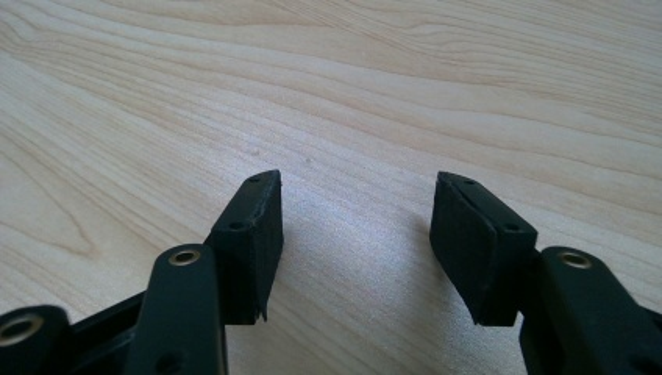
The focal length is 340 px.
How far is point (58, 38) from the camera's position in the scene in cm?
15.6

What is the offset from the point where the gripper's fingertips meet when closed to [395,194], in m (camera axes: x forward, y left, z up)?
(0.004, -0.014, 0.004)

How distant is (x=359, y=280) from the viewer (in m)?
0.102

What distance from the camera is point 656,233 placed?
0.111 m

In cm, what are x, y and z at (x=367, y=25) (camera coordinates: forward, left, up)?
(16.2, -1.8, 7.7)

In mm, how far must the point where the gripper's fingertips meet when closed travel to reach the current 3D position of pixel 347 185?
10

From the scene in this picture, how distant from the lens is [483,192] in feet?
0.264

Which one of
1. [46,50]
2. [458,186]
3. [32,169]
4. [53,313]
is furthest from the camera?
[46,50]

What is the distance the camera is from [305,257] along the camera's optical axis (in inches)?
4.16

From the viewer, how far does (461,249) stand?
78 mm

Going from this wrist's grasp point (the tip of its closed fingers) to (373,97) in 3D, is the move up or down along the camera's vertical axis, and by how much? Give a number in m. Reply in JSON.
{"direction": "up", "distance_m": 0.043}

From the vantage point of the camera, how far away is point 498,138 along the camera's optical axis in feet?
0.425

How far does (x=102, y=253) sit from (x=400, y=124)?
0.366 feet

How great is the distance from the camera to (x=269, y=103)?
0.449 feet

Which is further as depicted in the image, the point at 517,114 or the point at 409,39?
the point at 409,39

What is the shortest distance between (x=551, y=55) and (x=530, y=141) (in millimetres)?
55

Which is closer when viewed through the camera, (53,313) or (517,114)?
(53,313)

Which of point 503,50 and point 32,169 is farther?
point 503,50

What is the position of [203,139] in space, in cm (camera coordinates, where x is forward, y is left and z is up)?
(12.7, 4.8, 1.8)

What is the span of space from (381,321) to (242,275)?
0.047 m

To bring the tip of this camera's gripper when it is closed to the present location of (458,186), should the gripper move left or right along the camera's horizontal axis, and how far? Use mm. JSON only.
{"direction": "right", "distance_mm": 22}

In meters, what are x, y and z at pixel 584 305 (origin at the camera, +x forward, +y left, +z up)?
(0.054, -0.040, -0.019)

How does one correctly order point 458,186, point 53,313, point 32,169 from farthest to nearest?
point 32,169 > point 458,186 > point 53,313

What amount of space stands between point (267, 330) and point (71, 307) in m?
0.058

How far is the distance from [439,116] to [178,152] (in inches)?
3.96

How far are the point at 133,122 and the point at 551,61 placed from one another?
0.180m

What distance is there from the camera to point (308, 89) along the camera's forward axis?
0.141m
